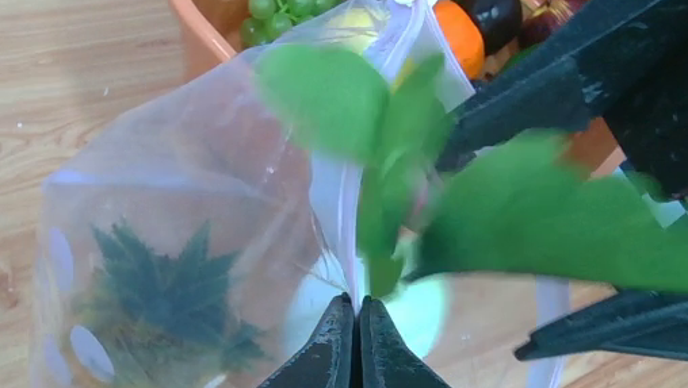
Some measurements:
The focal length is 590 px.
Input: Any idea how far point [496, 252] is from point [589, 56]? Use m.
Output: 0.065
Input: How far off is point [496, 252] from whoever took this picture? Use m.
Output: 0.140
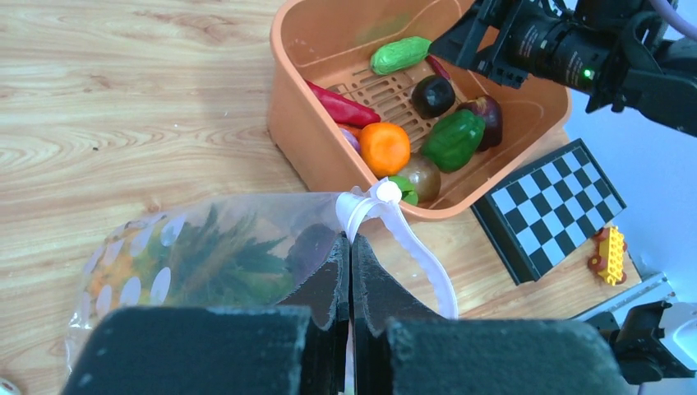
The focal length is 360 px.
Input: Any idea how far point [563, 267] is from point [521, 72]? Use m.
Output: 0.359
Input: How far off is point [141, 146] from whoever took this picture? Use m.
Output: 0.414
